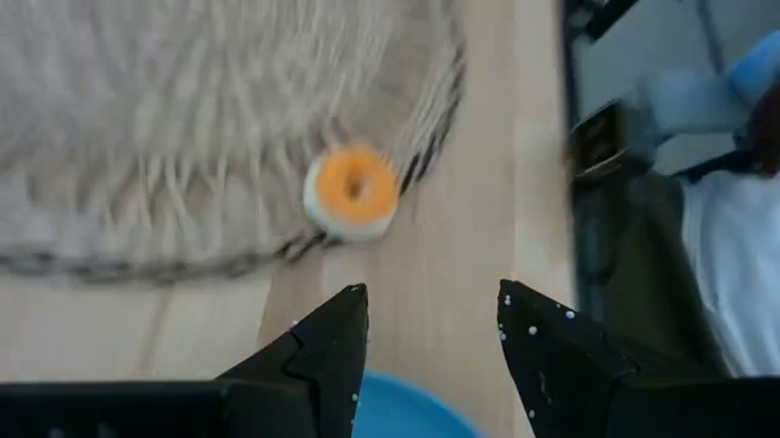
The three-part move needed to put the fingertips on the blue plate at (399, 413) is 0.008 m left, 0.087 m down and 0.042 m forward.
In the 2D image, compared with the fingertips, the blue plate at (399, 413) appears lower.
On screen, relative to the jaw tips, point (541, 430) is lower.
